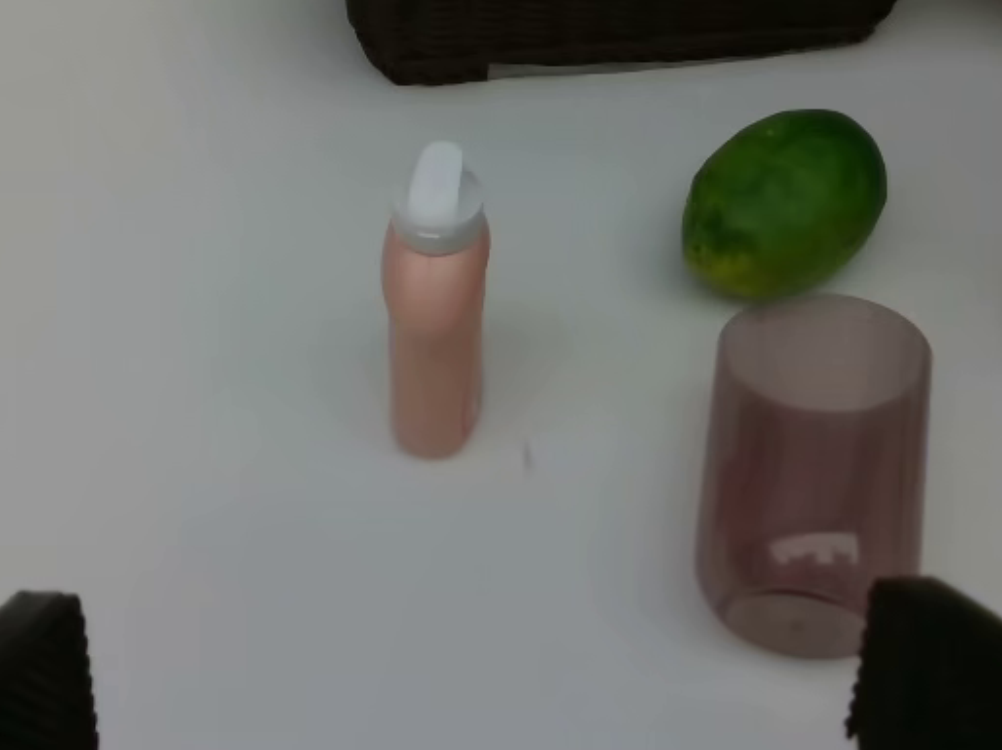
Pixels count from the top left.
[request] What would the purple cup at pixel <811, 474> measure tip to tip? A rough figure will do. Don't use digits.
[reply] Eleven centimetres.
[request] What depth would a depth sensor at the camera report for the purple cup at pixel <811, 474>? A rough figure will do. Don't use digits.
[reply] Thirty-four centimetres.
